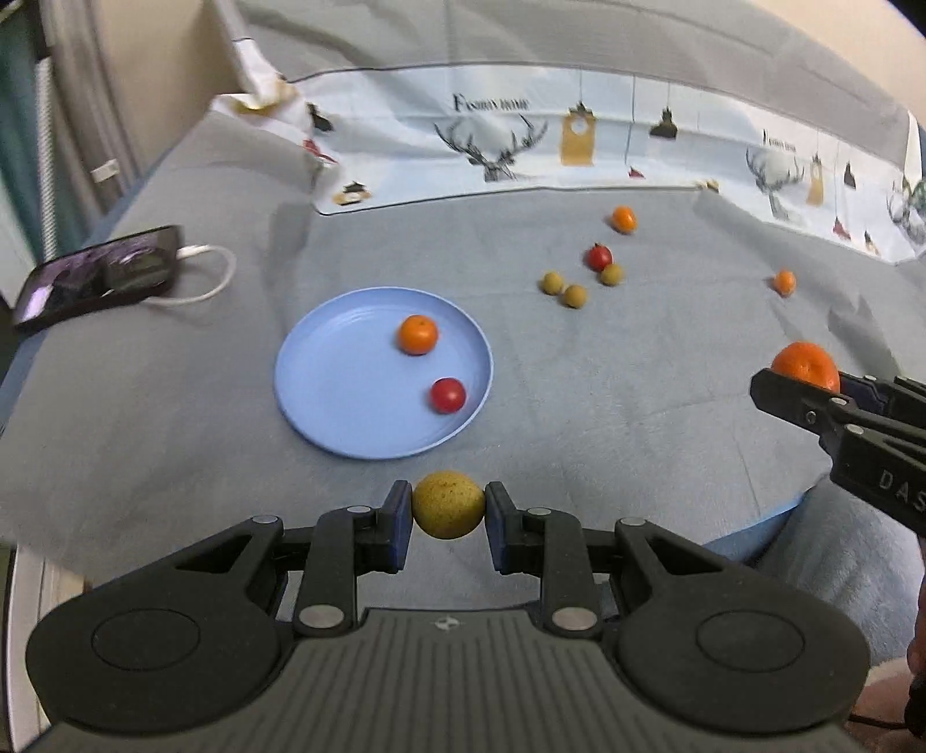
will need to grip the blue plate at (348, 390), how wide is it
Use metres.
0.195 m

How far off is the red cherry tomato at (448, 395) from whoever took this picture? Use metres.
0.365 m

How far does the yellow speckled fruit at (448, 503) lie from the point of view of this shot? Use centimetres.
13.1 cm

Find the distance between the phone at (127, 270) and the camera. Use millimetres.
243 mm

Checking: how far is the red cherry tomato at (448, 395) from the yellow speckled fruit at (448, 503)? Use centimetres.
23.6 cm

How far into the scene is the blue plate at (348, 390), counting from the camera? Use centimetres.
38.1 cm

